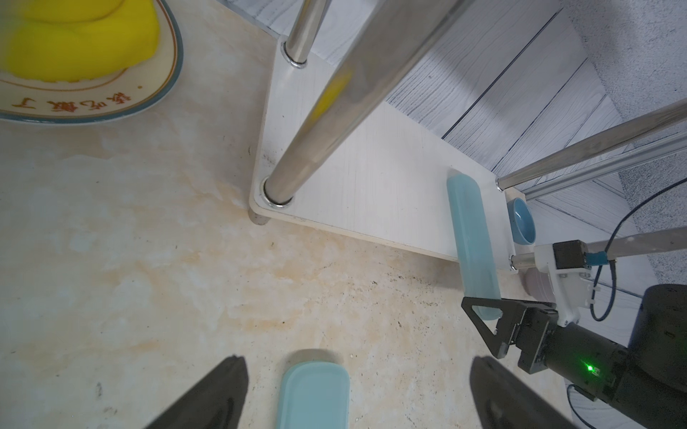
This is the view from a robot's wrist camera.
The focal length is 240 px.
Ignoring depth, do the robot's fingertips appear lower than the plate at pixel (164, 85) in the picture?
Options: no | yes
yes
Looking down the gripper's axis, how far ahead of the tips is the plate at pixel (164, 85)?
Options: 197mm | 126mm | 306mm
197mm
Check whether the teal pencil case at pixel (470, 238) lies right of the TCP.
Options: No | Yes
Yes
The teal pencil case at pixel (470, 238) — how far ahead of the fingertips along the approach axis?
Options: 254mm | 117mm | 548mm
254mm
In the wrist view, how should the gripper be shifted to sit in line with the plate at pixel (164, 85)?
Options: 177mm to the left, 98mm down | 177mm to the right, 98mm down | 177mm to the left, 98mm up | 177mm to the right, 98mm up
177mm to the left, 98mm up
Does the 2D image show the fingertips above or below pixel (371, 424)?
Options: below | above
above
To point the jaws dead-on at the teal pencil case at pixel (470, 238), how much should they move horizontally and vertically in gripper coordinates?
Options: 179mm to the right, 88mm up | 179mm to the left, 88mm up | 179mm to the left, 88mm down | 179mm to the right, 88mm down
179mm to the right, 88mm down
